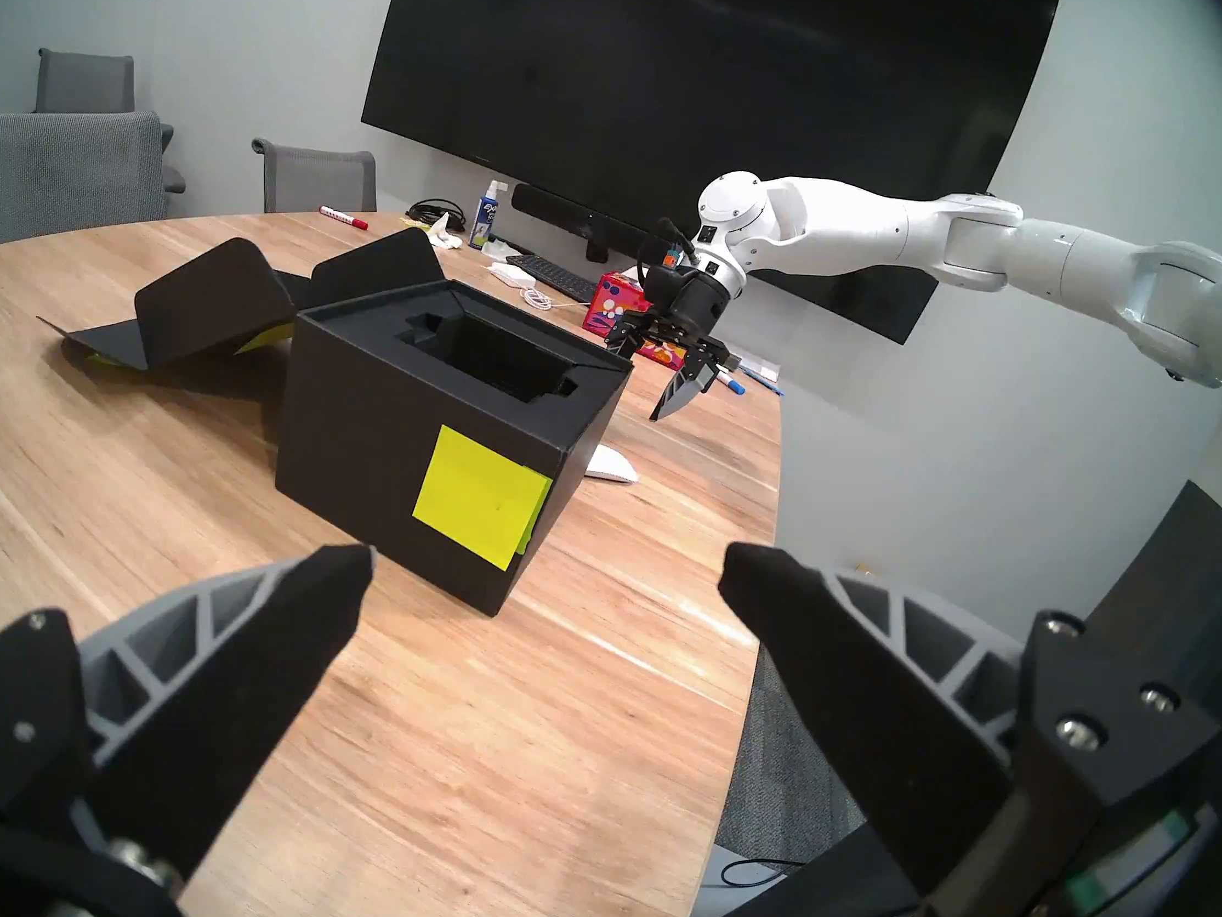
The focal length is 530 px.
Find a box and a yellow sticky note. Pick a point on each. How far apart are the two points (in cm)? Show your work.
Box: pixel (443, 423), depth ≈ 33.9 cm
Yellow sticky note: pixel (482, 499), depth ≈ 34.8 cm
Difference across the image ≈ 5.5 cm
Depth difference = 34.8 - 33.9 = 0.9 cm
Distance = √(difference across the image² + depth difference²) = √(5.5² + 0.9²) = 5.6 cm
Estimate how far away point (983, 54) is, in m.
0.969
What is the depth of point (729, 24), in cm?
116.1
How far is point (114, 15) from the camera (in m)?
1.857
